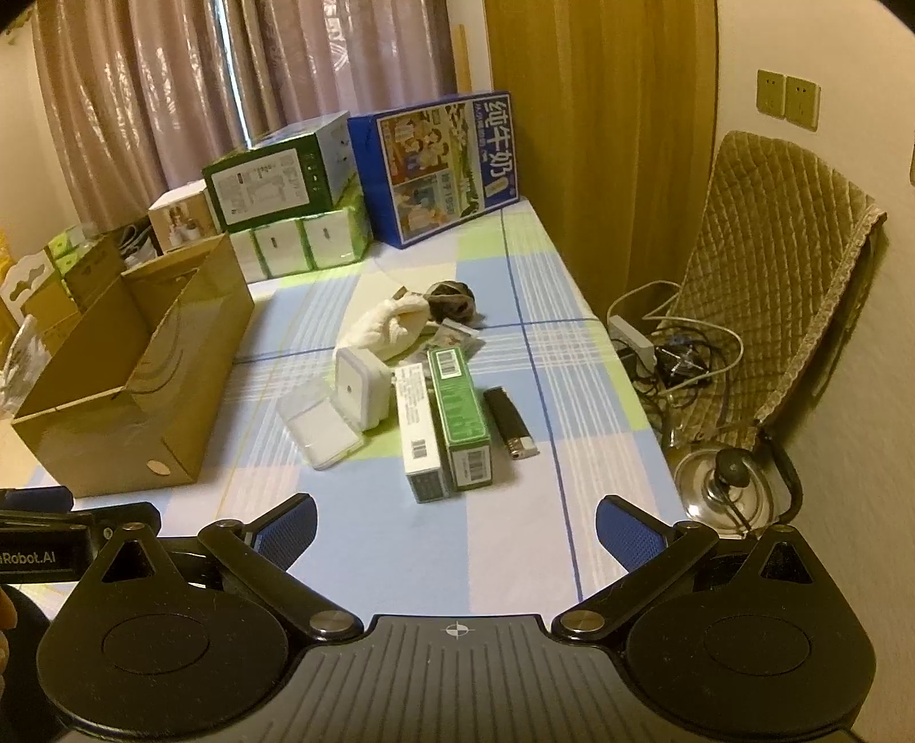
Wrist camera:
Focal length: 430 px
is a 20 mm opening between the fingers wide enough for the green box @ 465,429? No.
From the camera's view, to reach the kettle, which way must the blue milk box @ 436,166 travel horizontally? Right.
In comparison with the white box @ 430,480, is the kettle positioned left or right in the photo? Right.
